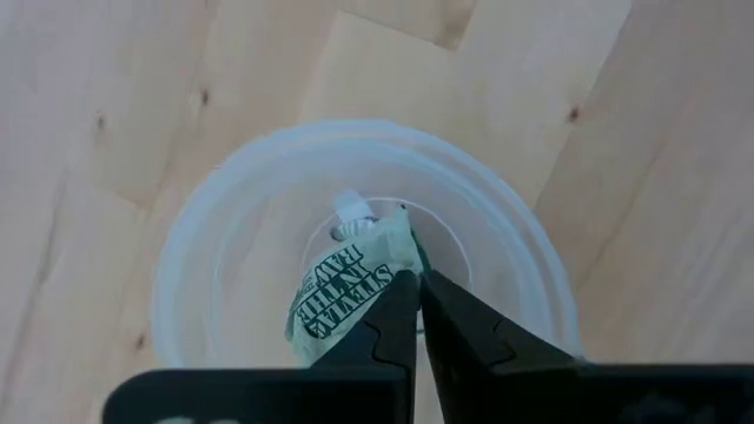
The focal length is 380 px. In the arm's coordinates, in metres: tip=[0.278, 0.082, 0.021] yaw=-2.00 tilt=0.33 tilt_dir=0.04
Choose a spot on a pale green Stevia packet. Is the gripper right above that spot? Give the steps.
Pale green Stevia packet: pixel (351, 272)
Where the gripper would land: (421, 262)
Gap right in the image ~ -0.019 m
Gap up in the image ~ 0.002 m
Image right, in the arm's axes = (cos(yaw), sin(yaw)) = (cos(-2.00), sin(-2.00)) = (-0.416, -0.909)
Image up, in the arm's axes = (-sin(yaw), cos(yaw)) = (0.909, -0.416)
Move = gap right * image right + gap up * image up = -0.019 * (-0.416, -0.909) + 0.002 * (0.909, -0.416) = (0.010, 0.016) m
Goal = tip + move = (0.278, 0.082) + (0.010, 0.016) = (0.288, 0.098) m
Distance to move = sqrt(0.010**2 + 0.016**2) = 0.019 m
Lined up (within 0.02 m)? 0.019 < 0.02, so yes
